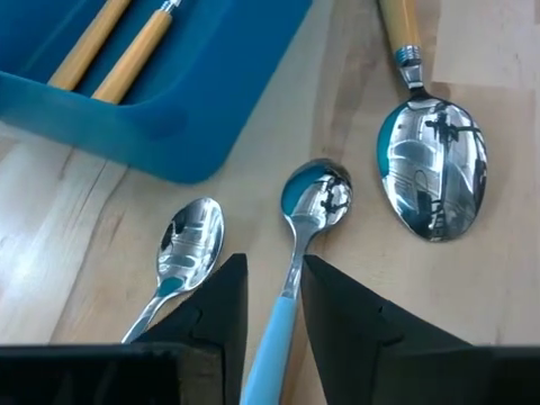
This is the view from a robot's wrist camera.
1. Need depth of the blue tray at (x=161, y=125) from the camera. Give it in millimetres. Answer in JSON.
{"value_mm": 126}
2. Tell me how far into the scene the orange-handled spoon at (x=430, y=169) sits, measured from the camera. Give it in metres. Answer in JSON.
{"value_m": 0.157}
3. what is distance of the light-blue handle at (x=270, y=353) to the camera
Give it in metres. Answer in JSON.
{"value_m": 0.132}
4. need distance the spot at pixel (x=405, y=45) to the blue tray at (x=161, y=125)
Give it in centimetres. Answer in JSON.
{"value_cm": 13.4}
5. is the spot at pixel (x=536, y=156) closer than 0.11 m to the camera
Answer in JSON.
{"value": false}
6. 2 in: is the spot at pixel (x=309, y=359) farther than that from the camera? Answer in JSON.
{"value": true}
